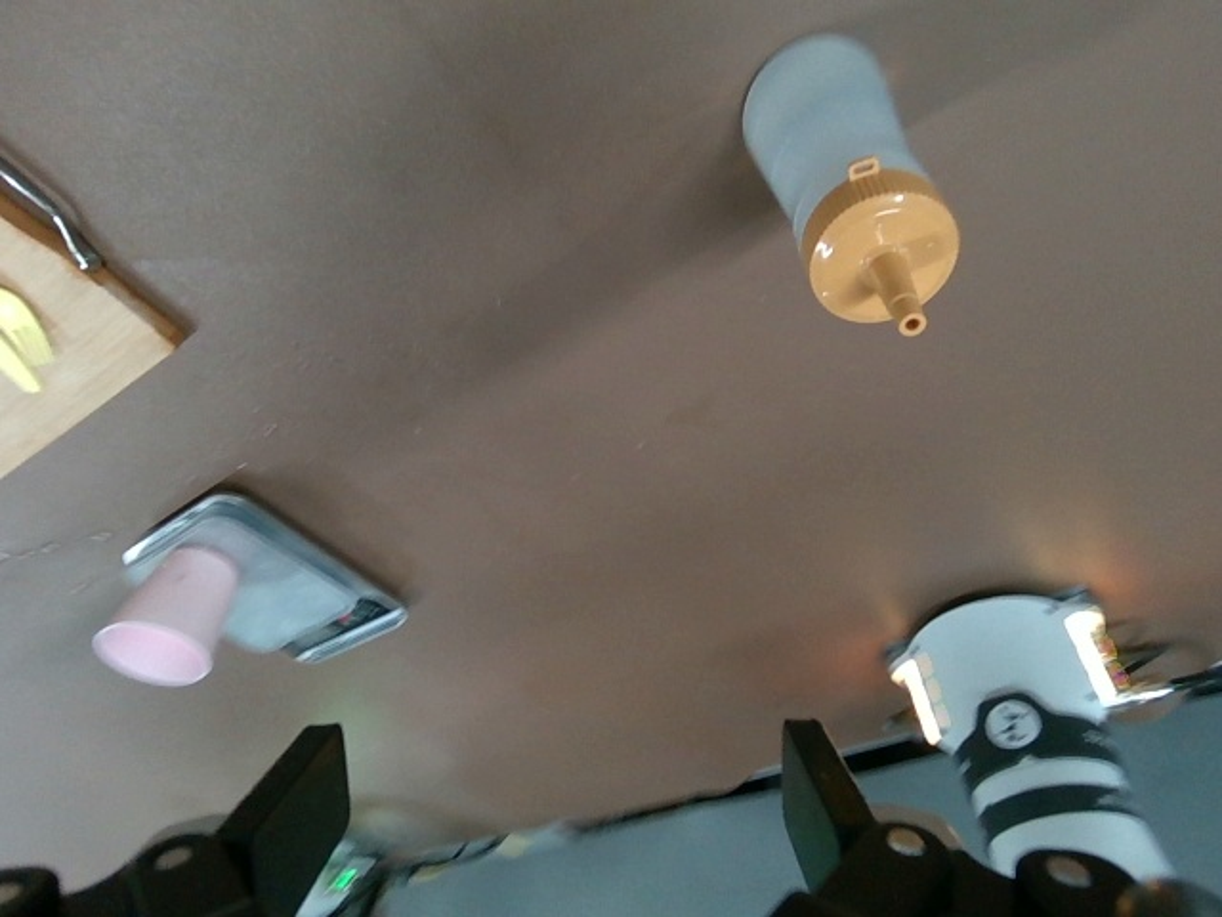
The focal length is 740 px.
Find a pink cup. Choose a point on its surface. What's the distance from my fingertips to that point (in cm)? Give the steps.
Where the fingertips would meet: at (566, 730), depth ≈ 16.4 cm
Pink cup: at (163, 635), depth ≈ 53.1 cm
Forward = object depth - fingertip depth = 53.1 - 16.4 = 36.7 cm
Right of the fingertips ≈ -31.7 cm
Down from the fingertips ≈ 6.6 cm
Distance = √(forward² + right² + down²) = √(36.7² + (-31.7)² + 6.6²) = 48.9 cm
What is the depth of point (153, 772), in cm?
97.4
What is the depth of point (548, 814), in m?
1.05
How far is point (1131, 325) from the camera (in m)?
0.47
